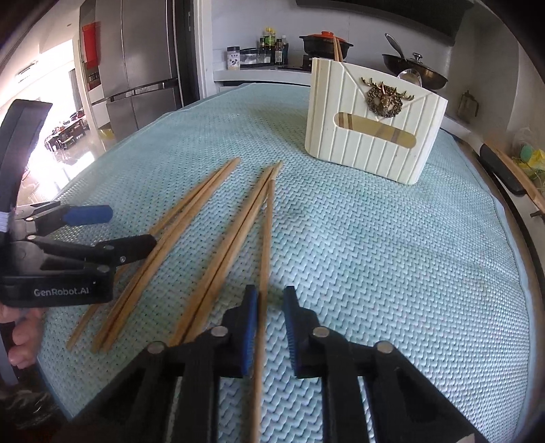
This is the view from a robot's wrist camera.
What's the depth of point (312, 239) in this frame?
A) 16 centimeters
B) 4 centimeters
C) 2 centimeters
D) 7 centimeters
A)
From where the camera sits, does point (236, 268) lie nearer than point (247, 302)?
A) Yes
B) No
B)
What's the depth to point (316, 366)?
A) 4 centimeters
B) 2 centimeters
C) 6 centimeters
C)
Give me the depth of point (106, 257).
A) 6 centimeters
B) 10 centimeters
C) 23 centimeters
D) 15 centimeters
B)
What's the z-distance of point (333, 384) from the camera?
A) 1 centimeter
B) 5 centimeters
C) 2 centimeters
B)
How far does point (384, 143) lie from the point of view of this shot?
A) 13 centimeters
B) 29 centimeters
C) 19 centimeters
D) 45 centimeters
C)
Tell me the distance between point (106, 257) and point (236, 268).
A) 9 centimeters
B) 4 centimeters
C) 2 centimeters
A)
